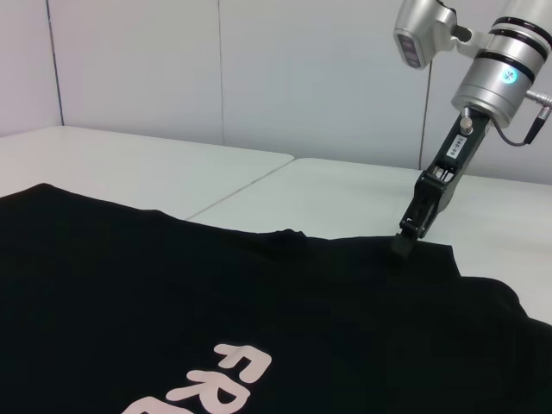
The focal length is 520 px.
> the camera and the spot at pixel (x=76, y=25) more than 66 centimeters apart? (yes/no)
yes
> How much distance separates the camera from the shirt at (x=172, y=293)?
46.2 centimeters
> is the spot at pixel (x=165, y=205) further away than 30 centimeters from cam
(yes/no)
yes
> the depth at the spot at pixel (x=247, y=255)?
53.0 centimeters
> how far between the shirt at (x=172, y=293) and the spot at pixel (x=76, y=25)
77.1 centimeters
> How much further away from here is the spot at pixel (x=222, y=282) than the spot at pixel (x=87, y=382)?
12.7 centimeters
